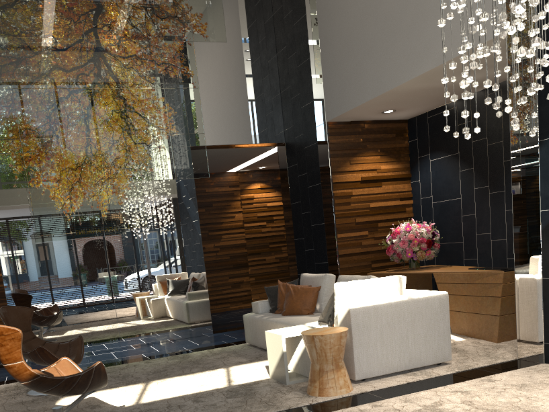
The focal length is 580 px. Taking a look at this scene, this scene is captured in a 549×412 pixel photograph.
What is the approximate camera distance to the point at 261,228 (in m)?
12.4

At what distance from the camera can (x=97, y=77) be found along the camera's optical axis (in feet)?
24.9

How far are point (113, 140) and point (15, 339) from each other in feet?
13.2

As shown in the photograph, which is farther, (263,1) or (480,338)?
(263,1)

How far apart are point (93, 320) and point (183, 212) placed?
206cm

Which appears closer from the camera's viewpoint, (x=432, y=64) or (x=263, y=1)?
(x=432, y=64)

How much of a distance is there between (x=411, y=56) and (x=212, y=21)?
9.63 ft

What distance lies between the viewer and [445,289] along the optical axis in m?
6.74

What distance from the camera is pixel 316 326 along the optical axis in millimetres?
5599

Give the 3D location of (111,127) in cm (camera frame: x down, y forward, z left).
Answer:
(-94, 759, 202)

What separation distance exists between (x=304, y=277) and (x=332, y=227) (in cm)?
133

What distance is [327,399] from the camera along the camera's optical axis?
439 centimetres

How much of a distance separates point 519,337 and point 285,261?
7.64m

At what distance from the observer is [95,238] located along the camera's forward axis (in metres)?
8.24

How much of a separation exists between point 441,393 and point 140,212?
4687mm

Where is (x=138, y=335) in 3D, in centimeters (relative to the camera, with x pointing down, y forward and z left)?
(186, 829, 200)

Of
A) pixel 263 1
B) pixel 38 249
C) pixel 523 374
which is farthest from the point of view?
pixel 263 1

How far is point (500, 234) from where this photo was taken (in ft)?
23.3

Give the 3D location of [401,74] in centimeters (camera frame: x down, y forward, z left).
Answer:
(-135, 669, -135)

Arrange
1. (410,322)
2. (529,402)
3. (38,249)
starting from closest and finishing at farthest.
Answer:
(529,402), (410,322), (38,249)

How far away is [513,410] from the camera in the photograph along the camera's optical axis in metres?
3.68

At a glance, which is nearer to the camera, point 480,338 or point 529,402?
point 529,402

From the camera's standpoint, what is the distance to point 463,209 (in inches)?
303
